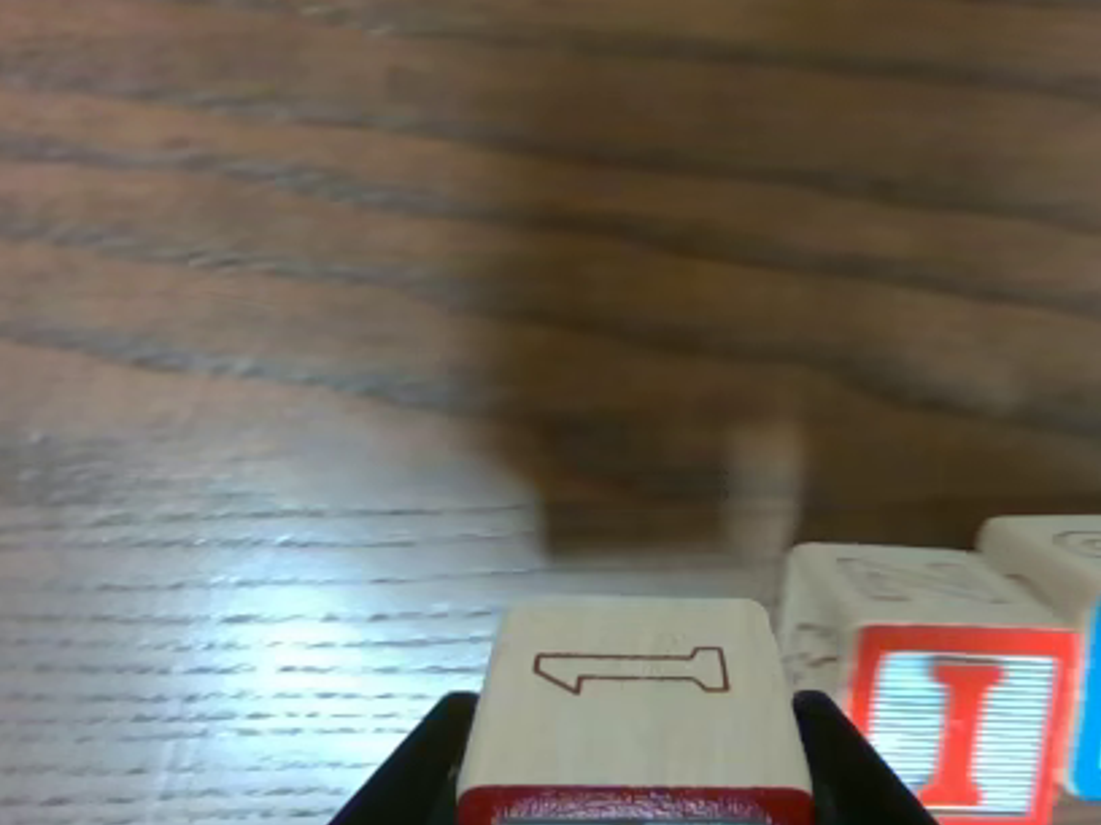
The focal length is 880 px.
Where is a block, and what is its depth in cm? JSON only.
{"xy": [635, 788], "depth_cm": 7.1}
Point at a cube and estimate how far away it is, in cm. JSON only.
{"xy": [935, 648], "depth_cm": 10.5}
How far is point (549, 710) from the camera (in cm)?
7.9
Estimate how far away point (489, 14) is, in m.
0.116
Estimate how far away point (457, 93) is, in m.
0.117
